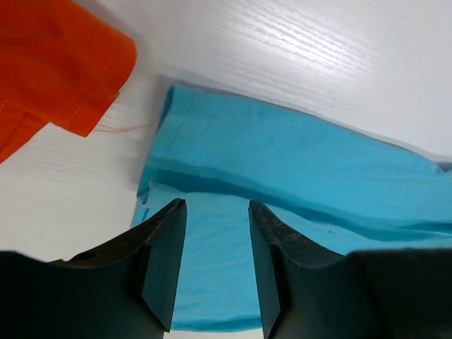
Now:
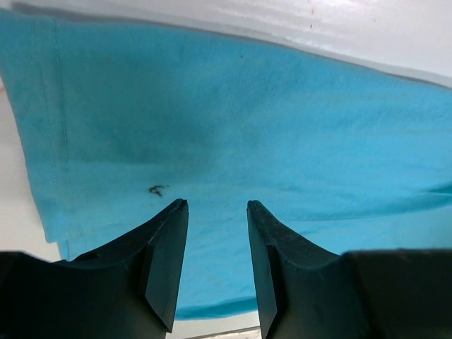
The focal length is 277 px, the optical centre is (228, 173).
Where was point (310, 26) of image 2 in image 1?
[331, 107]
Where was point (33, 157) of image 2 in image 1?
[147, 171]
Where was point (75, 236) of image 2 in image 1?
hidden
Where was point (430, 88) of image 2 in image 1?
[402, 151]
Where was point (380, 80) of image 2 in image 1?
[371, 142]
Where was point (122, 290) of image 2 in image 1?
on the gripper
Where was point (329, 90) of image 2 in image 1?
[340, 146]
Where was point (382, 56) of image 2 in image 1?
[373, 128]
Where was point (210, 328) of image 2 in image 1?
out of view
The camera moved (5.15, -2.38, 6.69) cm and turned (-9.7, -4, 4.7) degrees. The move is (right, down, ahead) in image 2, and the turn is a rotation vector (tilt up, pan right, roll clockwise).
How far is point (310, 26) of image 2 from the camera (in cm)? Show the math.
In image 1: (331, 107)
Lens distortion: small
With the camera's turn undone = (331, 107) rotated by (9.7, 4, -4.7) degrees = (352, 42)
Shift in x = 352 − 310 = 42 px
Pixels from centre = 352 − 228 = 124 px
Depth = (focal length × move right − pixels from centre × move ahead) / shift = (277 × 5.15 − 124 × 6.69) / 42 = (1426.55 − 829.56) / 42 = 596.99 / 42 = 14.2 cm
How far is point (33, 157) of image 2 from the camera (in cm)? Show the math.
In image 1: (147, 171)
Lens distortion: small
With the camera's turn undone = (147, 171) rotated by (9.7, 4, -4.7) degrees = (165, 130)
Shift in x = 165 − 33 = 132 px
Pixels from centre = 165 − 228 = -63 px
Depth = (focal length × move right − pixels from centre × move ahead) / shift = (277 × 5.15 − (-63) × 6.69) / 132 = (1426.55 − (-421.47)) / 132 = 1848.02 / 132 = 14.0 cm
